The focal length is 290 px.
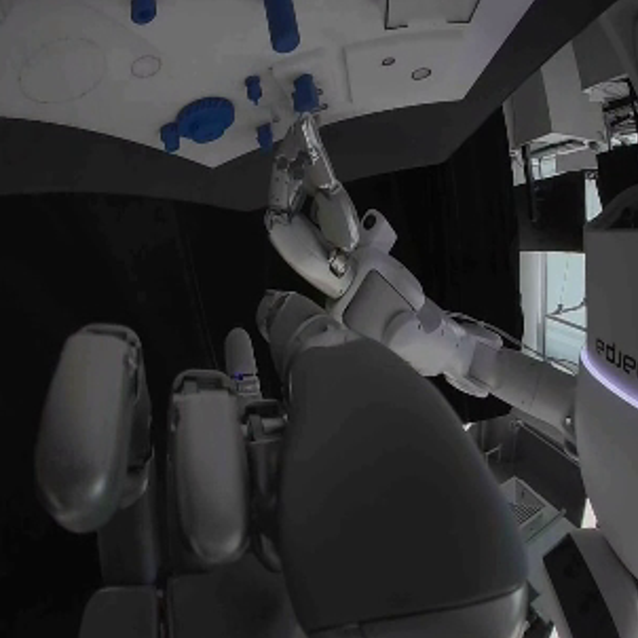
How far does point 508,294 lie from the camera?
1351 millimetres

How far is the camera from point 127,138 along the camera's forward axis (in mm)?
243

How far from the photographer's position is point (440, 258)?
4.671 ft

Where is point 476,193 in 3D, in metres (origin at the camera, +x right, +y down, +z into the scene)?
(0.828, -0.558, 1.348)

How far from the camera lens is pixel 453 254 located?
4.621ft

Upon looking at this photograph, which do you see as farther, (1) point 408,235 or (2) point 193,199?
(1) point 408,235

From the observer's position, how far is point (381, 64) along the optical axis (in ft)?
0.786

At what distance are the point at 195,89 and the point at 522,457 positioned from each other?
11.048ft

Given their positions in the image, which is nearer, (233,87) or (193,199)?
(233,87)

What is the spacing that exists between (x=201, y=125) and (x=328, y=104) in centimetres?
14.6

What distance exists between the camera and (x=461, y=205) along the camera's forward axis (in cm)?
137.0

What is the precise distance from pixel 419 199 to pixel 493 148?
505 millimetres

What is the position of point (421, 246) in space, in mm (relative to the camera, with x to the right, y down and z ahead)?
(531, -314, 1425)

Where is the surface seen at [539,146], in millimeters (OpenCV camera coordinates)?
(1165, -784, 1179)

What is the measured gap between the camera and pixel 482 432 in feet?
8.058

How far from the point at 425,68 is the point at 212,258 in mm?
749

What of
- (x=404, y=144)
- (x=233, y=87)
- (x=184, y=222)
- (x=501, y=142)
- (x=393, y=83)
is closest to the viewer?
(x=233, y=87)

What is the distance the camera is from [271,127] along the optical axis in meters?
0.351

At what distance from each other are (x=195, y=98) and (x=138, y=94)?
5.7 cm

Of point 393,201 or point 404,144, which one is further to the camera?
point 393,201

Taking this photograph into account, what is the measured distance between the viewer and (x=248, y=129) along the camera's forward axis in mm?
338

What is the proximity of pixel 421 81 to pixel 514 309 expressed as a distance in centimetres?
143.4

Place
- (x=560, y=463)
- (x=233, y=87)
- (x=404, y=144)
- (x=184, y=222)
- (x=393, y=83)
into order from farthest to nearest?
1. (x=560, y=463)
2. (x=184, y=222)
3. (x=404, y=144)
4. (x=393, y=83)
5. (x=233, y=87)
